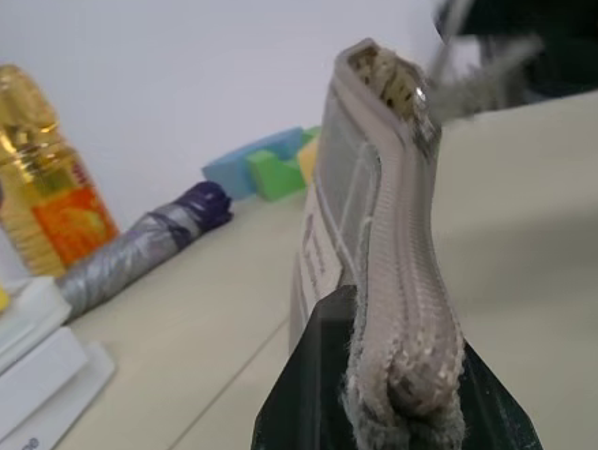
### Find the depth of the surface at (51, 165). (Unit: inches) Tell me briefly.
About 21.7 in.

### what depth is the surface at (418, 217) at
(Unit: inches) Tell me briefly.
Close to 3.1 in.

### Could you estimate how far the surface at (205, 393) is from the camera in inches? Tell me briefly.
Somewhere near 12.0 in.

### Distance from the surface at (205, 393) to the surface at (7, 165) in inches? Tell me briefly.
approx 14.5 in

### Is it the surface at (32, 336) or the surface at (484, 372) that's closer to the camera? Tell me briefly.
The surface at (484, 372).

